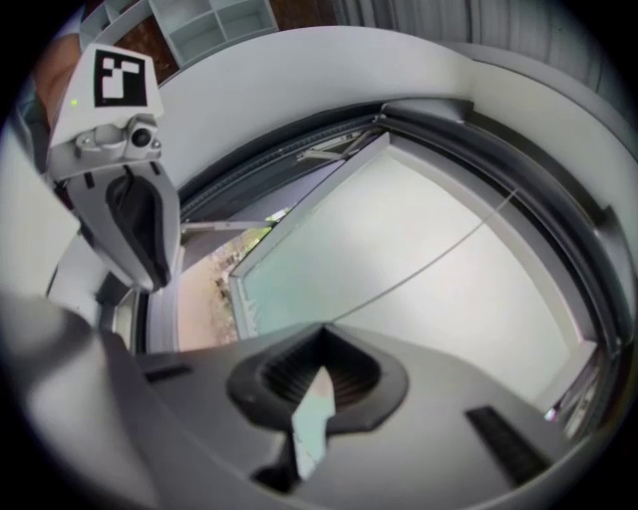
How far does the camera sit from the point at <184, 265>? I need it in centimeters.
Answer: 50.3
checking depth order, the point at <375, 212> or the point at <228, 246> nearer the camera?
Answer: point at <375, 212>
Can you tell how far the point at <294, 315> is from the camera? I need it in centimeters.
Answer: 39.5
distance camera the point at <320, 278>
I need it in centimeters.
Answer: 39.3
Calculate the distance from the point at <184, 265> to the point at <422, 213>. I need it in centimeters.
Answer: 84.6
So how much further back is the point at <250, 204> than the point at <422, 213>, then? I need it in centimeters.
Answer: 13.0
